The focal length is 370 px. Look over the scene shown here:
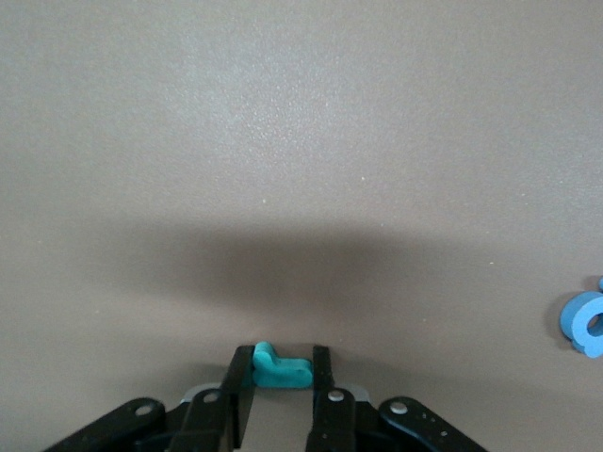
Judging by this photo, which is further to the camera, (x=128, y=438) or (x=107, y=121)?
(x=107, y=121)

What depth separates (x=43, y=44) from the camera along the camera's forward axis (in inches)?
5.39

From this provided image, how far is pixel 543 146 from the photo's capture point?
0.149 m

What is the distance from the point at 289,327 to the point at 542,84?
0.469 feet

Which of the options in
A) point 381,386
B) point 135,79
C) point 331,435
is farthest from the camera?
point 381,386

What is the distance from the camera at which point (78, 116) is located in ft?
0.462

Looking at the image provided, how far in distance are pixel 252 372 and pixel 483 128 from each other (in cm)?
13.7

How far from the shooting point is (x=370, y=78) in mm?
143

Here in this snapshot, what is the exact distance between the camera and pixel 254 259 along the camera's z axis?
0.494ft

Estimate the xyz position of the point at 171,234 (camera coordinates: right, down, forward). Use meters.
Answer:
(-0.054, 0.002, 0.148)

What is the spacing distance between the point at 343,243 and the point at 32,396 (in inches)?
5.81

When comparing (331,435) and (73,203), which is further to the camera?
(73,203)

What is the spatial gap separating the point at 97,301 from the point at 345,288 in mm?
103

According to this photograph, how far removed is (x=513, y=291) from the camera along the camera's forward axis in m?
0.157

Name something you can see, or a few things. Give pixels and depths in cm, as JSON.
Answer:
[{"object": "blue round letter", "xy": [586, 324], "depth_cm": 15.3}]

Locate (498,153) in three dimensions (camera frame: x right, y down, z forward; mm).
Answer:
(80, -32, 149)

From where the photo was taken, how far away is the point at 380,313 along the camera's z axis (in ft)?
0.511

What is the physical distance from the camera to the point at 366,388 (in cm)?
16.0
